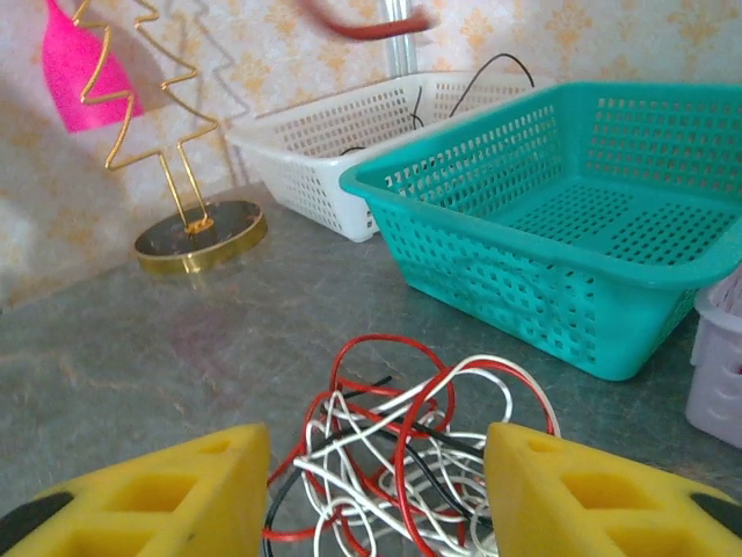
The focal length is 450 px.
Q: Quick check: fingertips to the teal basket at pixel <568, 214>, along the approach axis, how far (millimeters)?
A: The teal basket at pixel <568, 214> is 371 millimeters ahead.
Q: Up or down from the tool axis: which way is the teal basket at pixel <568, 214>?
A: In the tool frame, the vertical direction toward the teal basket at pixel <568, 214> is down.
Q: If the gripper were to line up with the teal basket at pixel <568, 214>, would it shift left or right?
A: Hmm, right.
